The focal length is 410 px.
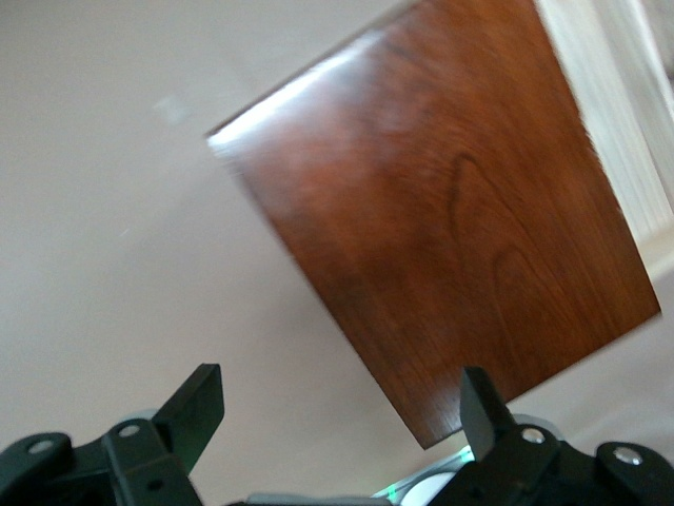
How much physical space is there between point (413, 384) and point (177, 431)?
28.7cm

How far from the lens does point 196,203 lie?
20.42 inches

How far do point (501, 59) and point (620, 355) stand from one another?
529mm

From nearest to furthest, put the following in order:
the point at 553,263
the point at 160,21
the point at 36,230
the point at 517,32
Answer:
the point at 517,32, the point at 553,263, the point at 160,21, the point at 36,230

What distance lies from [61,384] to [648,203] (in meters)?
0.856

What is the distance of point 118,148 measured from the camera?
495 mm

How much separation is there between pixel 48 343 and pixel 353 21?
577mm

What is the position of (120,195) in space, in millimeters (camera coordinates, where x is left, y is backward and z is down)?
(276, -509, -78)

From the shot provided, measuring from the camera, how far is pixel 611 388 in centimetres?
63.0

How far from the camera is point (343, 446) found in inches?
24.57

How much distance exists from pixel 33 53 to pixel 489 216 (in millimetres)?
530

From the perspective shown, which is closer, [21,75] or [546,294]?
[546,294]

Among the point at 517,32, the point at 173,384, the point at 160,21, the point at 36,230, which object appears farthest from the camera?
the point at 173,384

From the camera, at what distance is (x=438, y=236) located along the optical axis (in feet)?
1.100

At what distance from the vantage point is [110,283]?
0.536m

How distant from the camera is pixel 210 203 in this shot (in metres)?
0.520

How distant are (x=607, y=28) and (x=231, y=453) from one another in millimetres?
769

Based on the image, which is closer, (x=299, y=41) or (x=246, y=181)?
(x=246, y=181)

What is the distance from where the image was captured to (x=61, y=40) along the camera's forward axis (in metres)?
0.463

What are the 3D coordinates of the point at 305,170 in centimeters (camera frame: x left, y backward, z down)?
(2.6, -31.4, -6.7)

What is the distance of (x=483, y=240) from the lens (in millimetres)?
339

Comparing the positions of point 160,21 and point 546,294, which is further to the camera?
point 160,21

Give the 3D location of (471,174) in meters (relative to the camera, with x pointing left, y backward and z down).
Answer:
(-0.104, -0.324, -0.066)
